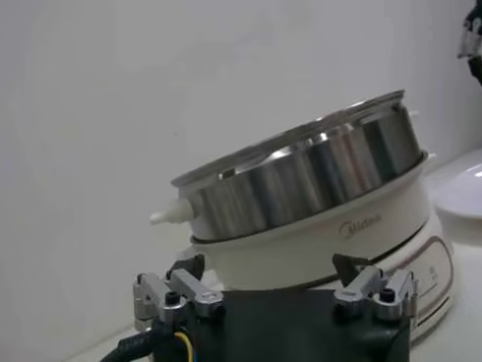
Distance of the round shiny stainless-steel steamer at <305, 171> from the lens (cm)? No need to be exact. 26 cm
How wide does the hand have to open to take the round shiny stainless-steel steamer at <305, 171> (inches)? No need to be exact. 3 in
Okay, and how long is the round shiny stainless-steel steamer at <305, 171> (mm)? 227 mm
